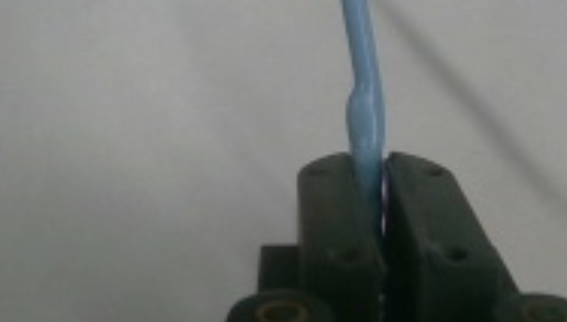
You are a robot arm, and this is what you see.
I want to know how far point (480, 189) is from the camera. [inches] 6.1 in
Can you tell me whether point (19, 147) or point (301, 314) is closer to the camera? point (301, 314)
Let me know the depth of point (165, 68). [inches] 6.4 in
